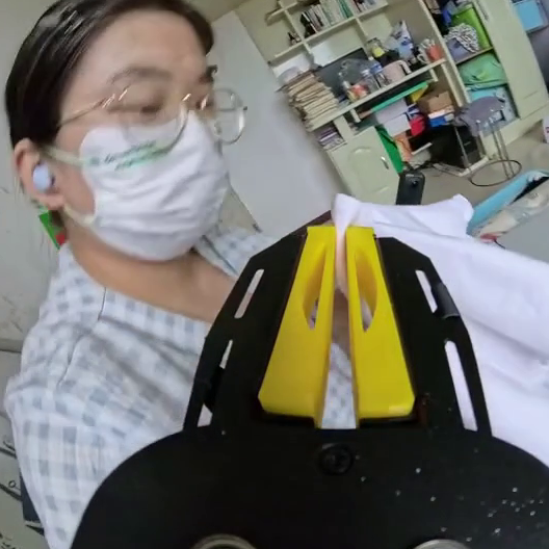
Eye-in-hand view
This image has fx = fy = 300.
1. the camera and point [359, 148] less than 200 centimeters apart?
no
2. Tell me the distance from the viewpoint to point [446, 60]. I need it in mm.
2262 millimeters
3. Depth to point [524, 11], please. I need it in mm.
1743 millimeters
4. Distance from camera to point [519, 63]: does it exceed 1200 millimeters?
yes
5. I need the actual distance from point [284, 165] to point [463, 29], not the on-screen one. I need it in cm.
283.3 centimeters
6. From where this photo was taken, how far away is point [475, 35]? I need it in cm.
206.0 centimeters
